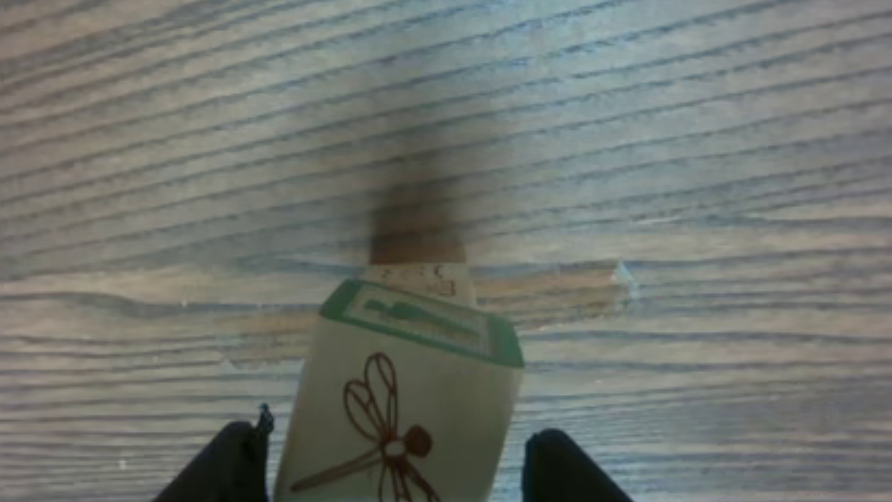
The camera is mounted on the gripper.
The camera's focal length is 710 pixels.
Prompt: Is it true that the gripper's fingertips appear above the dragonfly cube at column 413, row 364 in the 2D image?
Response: no

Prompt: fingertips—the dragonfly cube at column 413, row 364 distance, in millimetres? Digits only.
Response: 13

